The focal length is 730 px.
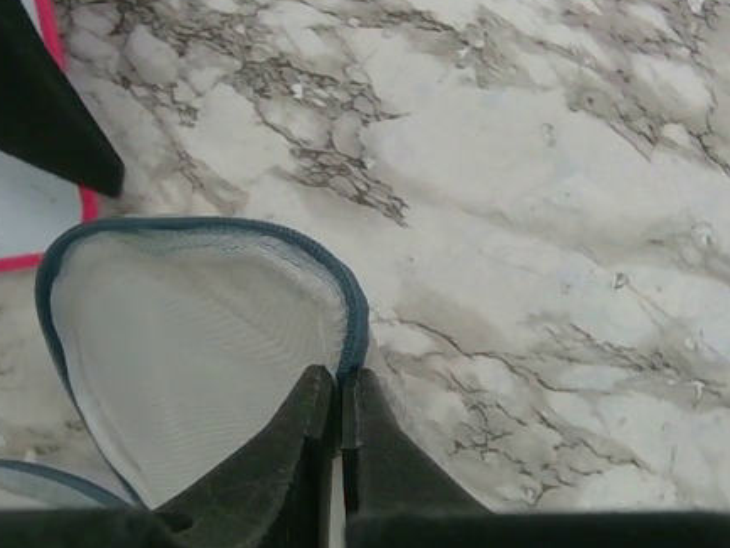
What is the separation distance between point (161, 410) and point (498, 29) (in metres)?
0.27

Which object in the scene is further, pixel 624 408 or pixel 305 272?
pixel 624 408

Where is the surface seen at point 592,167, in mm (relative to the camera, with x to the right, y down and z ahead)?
(109, -51, 349)

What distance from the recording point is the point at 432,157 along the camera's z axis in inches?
14.14

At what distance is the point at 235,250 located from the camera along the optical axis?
195mm

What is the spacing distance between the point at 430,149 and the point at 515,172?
43mm

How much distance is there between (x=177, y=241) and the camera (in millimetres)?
196

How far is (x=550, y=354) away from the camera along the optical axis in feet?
1.08

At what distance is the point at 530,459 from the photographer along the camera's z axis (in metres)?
0.32

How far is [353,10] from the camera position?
0.39m

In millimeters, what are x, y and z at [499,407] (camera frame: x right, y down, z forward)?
(61, 60, 326)

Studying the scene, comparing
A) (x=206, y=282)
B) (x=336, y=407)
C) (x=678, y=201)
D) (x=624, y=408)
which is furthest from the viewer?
(x=678, y=201)

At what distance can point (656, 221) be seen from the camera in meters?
0.34

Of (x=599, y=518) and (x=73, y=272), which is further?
(x=73, y=272)

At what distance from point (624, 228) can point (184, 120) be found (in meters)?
0.23

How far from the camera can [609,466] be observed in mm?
315

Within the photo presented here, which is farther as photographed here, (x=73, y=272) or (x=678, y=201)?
(x=678, y=201)

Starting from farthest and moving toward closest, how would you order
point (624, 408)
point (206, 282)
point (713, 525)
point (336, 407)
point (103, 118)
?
point (103, 118) > point (624, 408) > point (206, 282) > point (336, 407) > point (713, 525)

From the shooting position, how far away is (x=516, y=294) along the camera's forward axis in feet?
1.11

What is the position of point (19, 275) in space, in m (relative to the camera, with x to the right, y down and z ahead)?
(-0.173, 0.001, 0.367)

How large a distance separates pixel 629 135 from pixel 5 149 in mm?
273

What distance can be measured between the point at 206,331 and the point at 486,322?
170 mm

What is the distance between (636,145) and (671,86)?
0.04 meters
